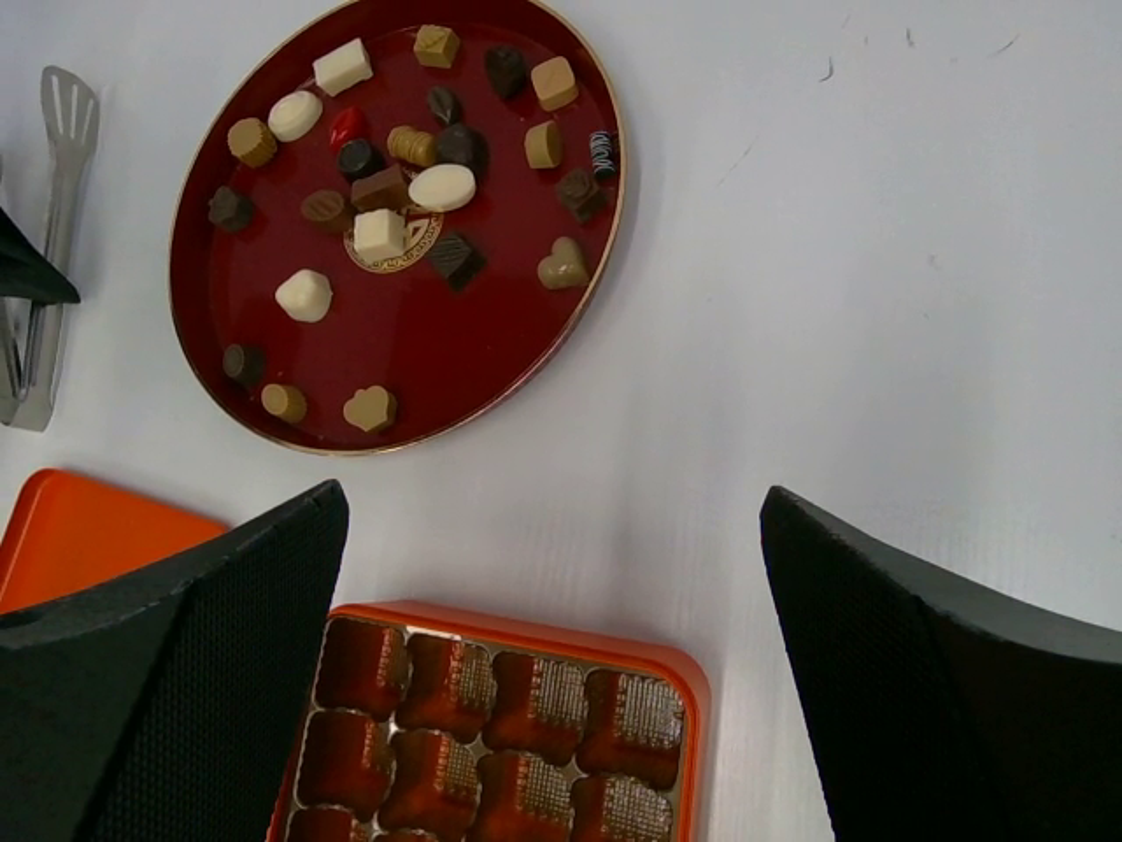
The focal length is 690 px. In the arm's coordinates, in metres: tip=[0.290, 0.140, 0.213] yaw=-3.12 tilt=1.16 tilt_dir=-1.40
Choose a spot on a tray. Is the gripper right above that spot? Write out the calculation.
Tray: pixel (458, 727)
Spot straight below the gripper: (685, 558)
Gap right in the picture ≈ -0.102 m
Gap up in the picture ≈ -0.078 m
Picture right, in the arm's axes = (cos(yaw), sin(yaw)) = (cos(-3.12), sin(-3.12)) = (-1.000, -0.022)
Picture up, in the arm's axes = (-sin(yaw), cos(yaw)) = (0.022, -1.000)
Move = gap right × picture right + gap up × picture up = -0.102 × (-1.000, -0.022) + (-0.078) × (0.022, -1.000) = (0.100, 0.080) m
New position = tip + move = (0.290, 0.140) + (0.100, 0.080) = (0.390, 0.220) m
Length of the move = √(0.100² + 0.080²) = 0.128 m
Lined up (within 0.02 m)? 0.128 ≥ 0.02, so no
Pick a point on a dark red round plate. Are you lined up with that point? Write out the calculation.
Dark red round plate: pixel (449, 351)
Spot straight below the gripper: (685, 558)
Gap right in the picture ≈ -0.128 m
Gap up in the picture ≈ 0.116 m
Picture right, in the arm's axes = (cos(yaw), sin(yaw)) = (cos(-3.12), sin(-3.12)) = (-1.000, -0.022)
Picture up, in the arm's axes = (-sin(yaw), cos(yaw)) = (0.022, -1.000)
Move = gap right × picture right + gap up × picture up = -0.128 × (-1.000, -0.022) + 0.116 × (0.022, -1.000) = (0.131, -0.113) m
New position = tip + move = (0.290, 0.140) + (0.131, -0.113) = (0.421, 0.027) m
Length of the move = √(0.131² + (-0.113)²) = 0.173 m
Lined up (within 0.02 m)? 0.173 ≥ 0.02, so no
